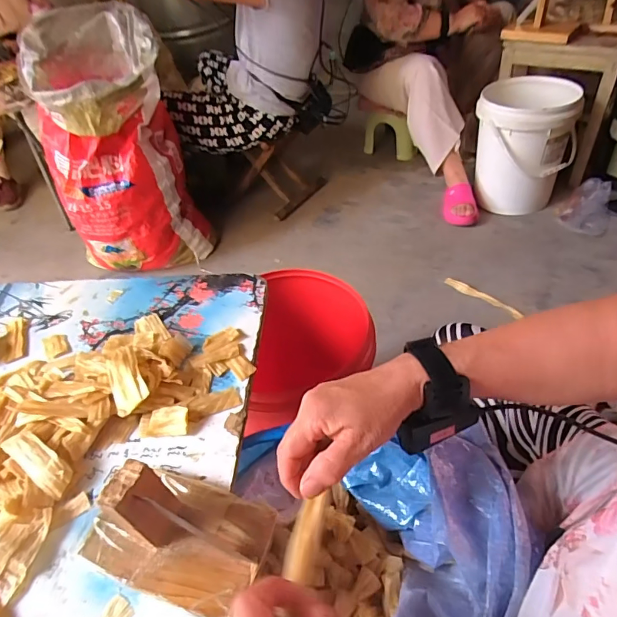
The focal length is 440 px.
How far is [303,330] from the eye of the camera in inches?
36.45

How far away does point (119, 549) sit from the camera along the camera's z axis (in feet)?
1.155

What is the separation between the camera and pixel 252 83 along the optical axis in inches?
50.03

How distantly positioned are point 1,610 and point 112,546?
0.091 m

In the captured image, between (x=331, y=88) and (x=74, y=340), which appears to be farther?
(x=331, y=88)

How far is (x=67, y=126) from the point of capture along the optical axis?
1.090 m

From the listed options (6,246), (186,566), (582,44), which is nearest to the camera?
(186,566)

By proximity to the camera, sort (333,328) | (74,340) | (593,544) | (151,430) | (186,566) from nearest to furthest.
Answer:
(593,544) < (186,566) < (151,430) < (74,340) < (333,328)

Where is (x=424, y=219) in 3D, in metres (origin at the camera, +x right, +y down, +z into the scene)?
(0.391, -0.296, 1.484)

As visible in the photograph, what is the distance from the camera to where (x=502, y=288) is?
119.6 centimetres

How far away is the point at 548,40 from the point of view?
4.235ft

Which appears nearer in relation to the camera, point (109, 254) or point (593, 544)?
point (593, 544)

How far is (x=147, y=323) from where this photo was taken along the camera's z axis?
1.873 feet

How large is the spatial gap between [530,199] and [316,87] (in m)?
0.745

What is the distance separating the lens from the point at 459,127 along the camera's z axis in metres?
1.393

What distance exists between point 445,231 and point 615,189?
0.547m

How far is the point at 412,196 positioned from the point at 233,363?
1247mm

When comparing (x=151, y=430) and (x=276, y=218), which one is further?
(x=276, y=218)

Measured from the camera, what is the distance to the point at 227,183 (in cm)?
156.5

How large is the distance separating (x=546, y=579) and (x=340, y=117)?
1.321 meters

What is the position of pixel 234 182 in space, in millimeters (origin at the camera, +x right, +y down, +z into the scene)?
(-256, -437, 1573)

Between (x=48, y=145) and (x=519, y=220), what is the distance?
1.362m

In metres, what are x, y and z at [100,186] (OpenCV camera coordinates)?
(-0.543, -0.318, 1.195)
